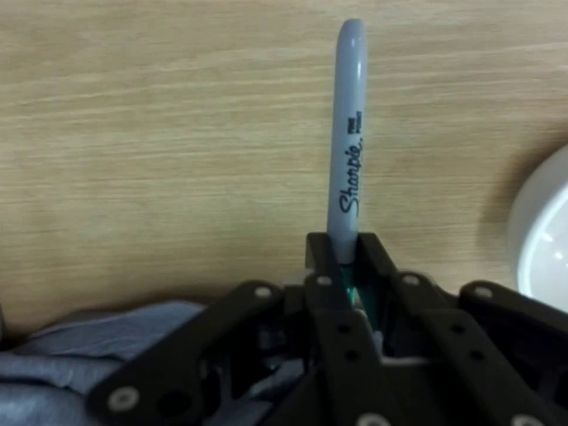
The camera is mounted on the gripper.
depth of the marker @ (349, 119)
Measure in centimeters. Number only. 15.1
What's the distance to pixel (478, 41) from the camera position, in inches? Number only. 9.2
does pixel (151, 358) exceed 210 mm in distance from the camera No
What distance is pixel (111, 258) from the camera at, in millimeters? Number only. 289
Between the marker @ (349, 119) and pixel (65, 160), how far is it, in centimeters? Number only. 18.7
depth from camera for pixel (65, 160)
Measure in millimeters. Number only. 256
